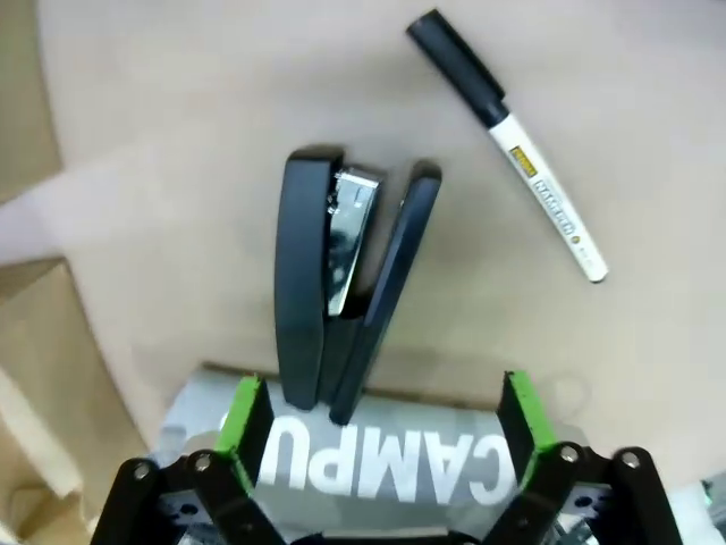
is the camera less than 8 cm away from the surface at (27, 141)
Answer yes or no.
No.

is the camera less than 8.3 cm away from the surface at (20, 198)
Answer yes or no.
No.

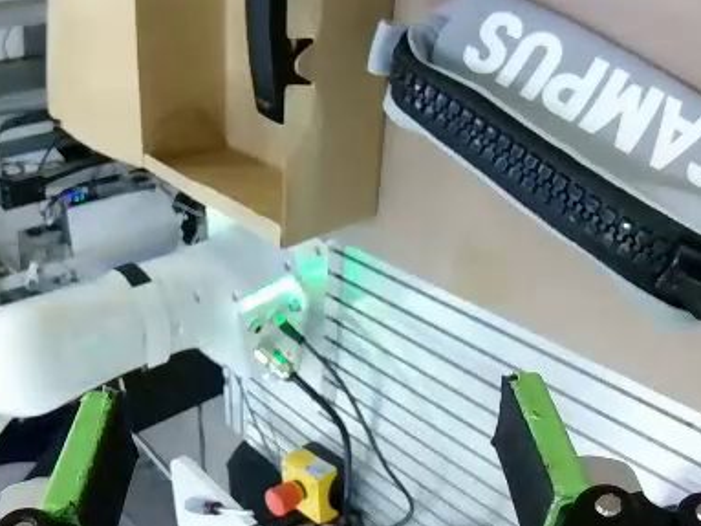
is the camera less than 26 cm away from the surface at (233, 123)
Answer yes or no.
No.

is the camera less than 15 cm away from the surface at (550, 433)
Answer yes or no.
Yes.

